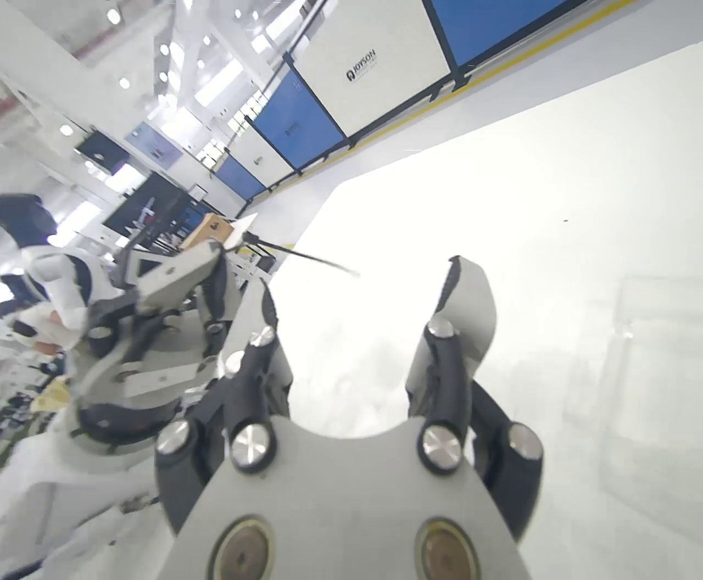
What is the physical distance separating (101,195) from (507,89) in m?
5.694

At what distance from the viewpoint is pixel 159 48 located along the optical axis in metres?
3.974

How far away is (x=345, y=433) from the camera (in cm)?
25.3

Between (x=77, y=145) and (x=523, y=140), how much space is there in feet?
19.677

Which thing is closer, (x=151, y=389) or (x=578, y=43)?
(x=151, y=389)

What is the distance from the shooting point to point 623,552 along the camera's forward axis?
0.391ft

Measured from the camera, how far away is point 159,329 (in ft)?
0.467

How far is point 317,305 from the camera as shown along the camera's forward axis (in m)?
0.423

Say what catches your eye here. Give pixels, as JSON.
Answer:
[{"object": "thin black plastic zip tie", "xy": [308, 256]}]

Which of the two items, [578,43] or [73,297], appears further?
[578,43]

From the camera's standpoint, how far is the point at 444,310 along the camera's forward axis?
9.5cm

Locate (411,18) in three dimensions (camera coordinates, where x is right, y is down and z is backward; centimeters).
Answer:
(39.6, -186.2, -176.8)

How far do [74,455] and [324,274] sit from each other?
35.6 cm

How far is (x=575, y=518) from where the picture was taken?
0.135 meters

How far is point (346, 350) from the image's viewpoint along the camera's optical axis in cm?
32.1

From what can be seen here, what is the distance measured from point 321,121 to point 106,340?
10.605 feet

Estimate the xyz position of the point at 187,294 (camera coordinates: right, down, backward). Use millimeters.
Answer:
(-102, 10, -147)

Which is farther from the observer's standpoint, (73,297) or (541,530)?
(73,297)
